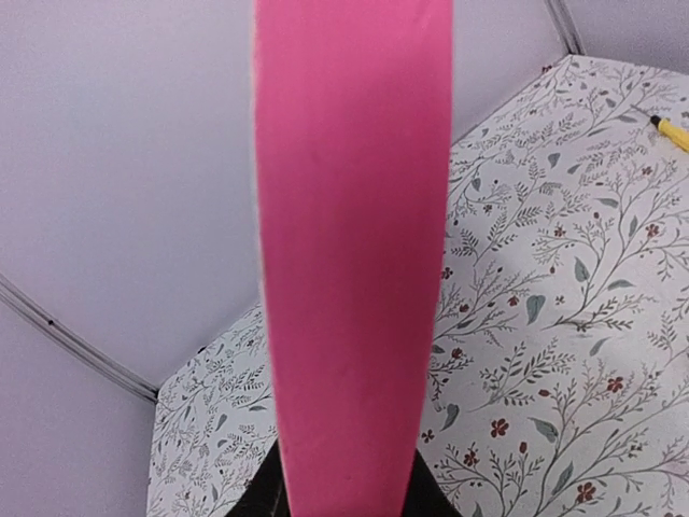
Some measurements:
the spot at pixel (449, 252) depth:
443 mm.
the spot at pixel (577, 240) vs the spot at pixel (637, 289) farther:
The spot at pixel (577, 240).
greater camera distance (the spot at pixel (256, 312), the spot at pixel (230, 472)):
The spot at pixel (256, 312).
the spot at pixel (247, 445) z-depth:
434 mm.
